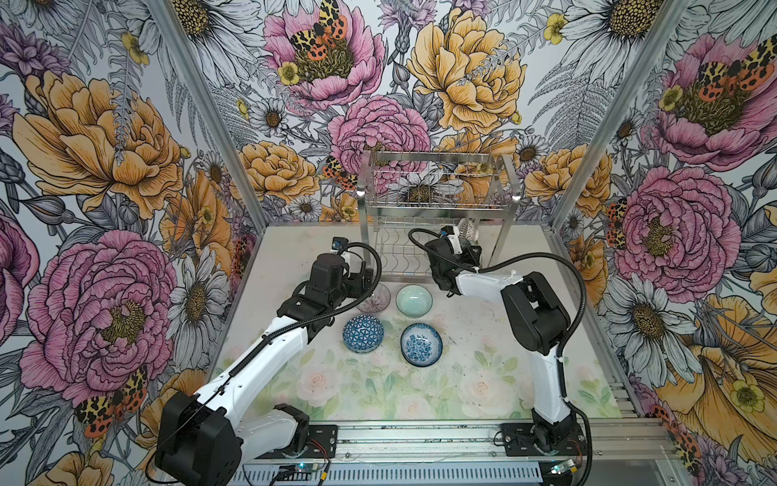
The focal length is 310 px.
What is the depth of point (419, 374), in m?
0.862
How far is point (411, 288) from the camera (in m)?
0.977
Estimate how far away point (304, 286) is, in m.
0.618
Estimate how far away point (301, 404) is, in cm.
80.5
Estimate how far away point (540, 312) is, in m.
0.588
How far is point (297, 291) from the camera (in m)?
0.620
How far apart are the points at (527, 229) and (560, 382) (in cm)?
74.7
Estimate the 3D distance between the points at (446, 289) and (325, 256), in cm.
33.2
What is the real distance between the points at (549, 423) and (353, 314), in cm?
58.8
